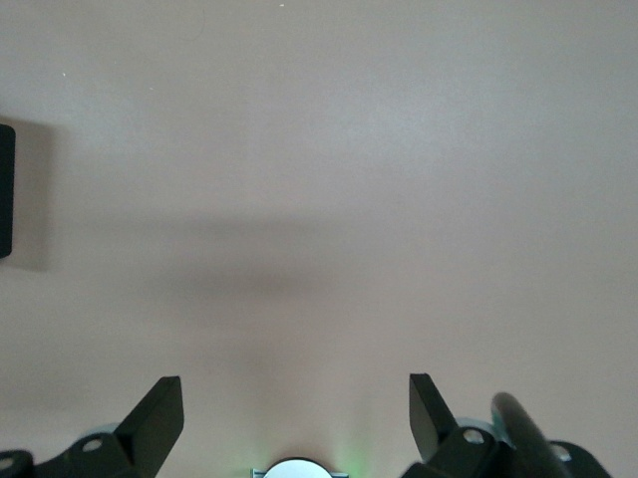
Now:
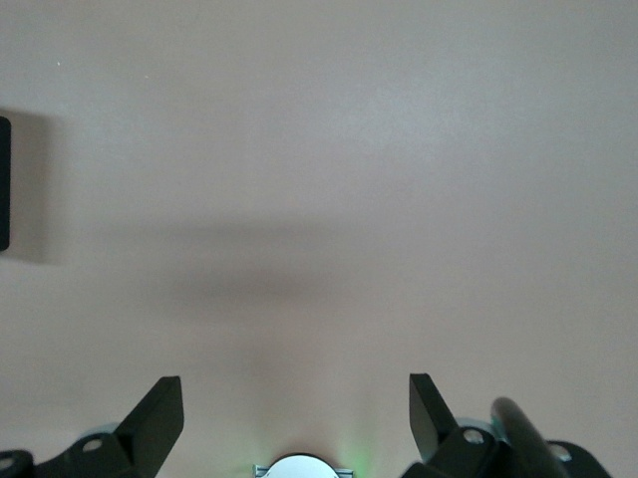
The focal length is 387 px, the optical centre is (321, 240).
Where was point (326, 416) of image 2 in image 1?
[323, 421]
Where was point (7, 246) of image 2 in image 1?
[8, 253]
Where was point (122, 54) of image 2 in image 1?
[127, 66]
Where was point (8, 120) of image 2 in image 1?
[12, 129]
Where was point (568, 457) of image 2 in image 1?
on the gripper
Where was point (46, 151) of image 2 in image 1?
[50, 160]
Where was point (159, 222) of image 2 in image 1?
[160, 231]
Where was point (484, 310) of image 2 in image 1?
[478, 319]
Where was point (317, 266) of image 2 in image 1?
[316, 275]
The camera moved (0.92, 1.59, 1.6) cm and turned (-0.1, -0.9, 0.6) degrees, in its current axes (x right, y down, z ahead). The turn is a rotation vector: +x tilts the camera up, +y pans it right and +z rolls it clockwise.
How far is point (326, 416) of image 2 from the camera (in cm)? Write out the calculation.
In image 1: (323, 421)
Lens distortion: small
Corrected for the turn = (323, 421) rotated by (0.1, 0.9, -0.6) degrees = (331, 420)
Parallax in x = 331 − 326 = 5 px, too small to triangulate
Depth ≈ 69.9 cm
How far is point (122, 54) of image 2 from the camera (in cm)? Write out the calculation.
In image 1: (127, 66)
Lens distortion: small
Corrected for the turn = (127, 66) rotated by (0.1, 0.9, -0.6) degrees = (133, 69)
Parallax in y = 69 − 54 = 15 px
Pixels from centre = 69 − 240 = -171 px
Depth = (focal length × move down − pixels from centre × move ahead) / parallax = (387 × 1.59 − (-171) × 1.6) / 15 = (615.33 − (-273.6)) / 15 = 888.93 / 15 = 59.3 cm
